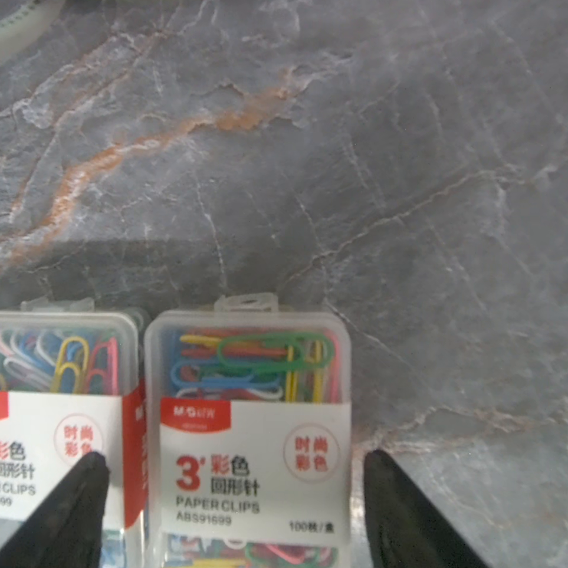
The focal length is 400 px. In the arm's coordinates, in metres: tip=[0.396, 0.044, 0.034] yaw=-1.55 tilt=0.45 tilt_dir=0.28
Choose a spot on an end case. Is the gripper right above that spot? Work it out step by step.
End case: at (248, 376)
Going straight down, the gripper lands at: (238, 465)
Error right in the image ≈ 0.002 m
Error up in the image ≈ 0.020 m
Image right, in the arm's axes = (cos(yaw), sin(yaw)) = (cos(-1.55), sin(-1.55)) = (0.021, -1.000)
Image up, in the arm's axes = (-sin(yaw), cos(yaw)) = (1.000, 0.021)
Move = error right × image right + error up × image up = 0.002 × (0.021, -1.000) + 0.020 × (1.000, 0.021) = (0.020, -0.002) m
New position = tip + move = (0.396, 0.044) + (0.020, -0.002) = (0.416, 0.042) m
Distance to move = √(0.020² + (-0.002)²) = 0.02010 m
Lined up (within 0.02 m)? 0.02010 ≥ 0.02, so no
